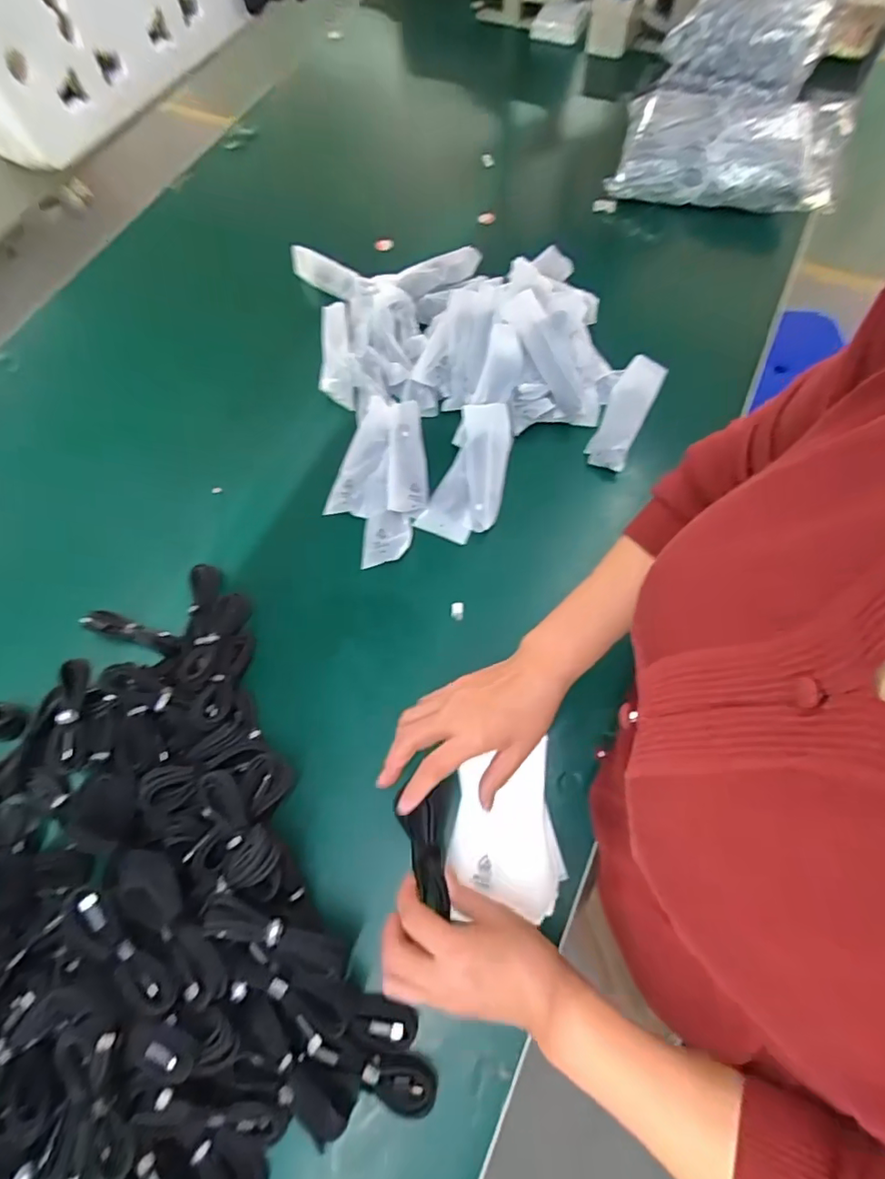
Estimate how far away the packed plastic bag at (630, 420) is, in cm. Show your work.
Edges: (650, 358), (598, 468)
Physical size: about 15.0 cm
Apparent size = sqrt((650 - 598)^2 + (468 - 358)^2) = 122 px
Focal length: about 540 px
Distance from the camera = focal length * physical size / apparent size = 540 * 15.0 / 122 = 66.4 cm
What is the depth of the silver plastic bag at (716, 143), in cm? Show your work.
Edges: (622, 145), (842, 156)
Physical size: about 35.5 cm
Apparent size = sqrt((842 - 622)^2 + (156 - 145)^2) = 220 px
Distance from the camera = focal length * physical size / apparent size = 540 * 35.5 / 220 = 87.1 cm
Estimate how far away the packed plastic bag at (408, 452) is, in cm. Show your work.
Edges: (408, 401), (407, 515)
Physical size: about 13.8 cm
Apparent size = sqrt((408 - 407)^2 + (515 - 401)^2) = 114 px
Distance from the camera = focal length * physical size / apparent size = 540 * 13.8 / 114 = 65.4 cm
